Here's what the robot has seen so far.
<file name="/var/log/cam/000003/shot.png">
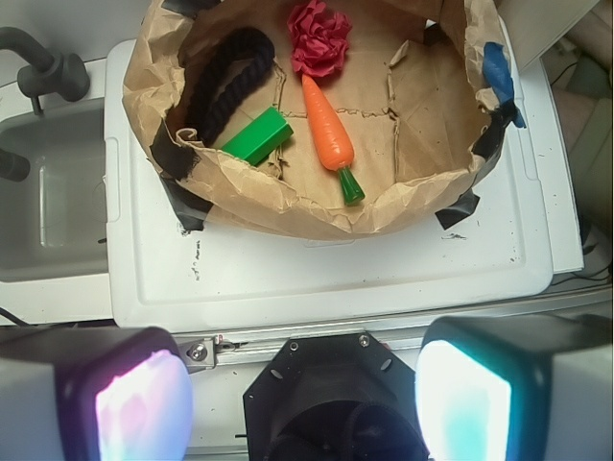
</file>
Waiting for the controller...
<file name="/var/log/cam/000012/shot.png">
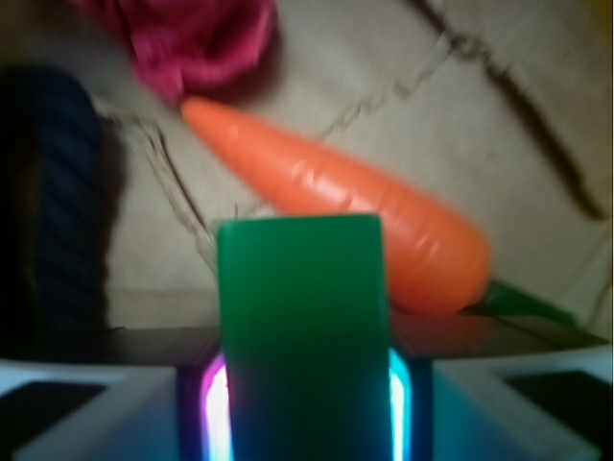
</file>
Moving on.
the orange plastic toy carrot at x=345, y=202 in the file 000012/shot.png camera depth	84 millimetres
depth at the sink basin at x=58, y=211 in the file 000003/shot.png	311 millimetres
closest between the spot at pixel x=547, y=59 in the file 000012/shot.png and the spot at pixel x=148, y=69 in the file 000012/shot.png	the spot at pixel x=148, y=69 in the file 000012/shot.png
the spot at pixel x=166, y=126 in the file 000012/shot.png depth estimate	104 millimetres
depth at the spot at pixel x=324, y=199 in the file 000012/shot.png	85 millimetres
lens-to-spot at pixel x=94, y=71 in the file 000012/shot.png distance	101 millimetres
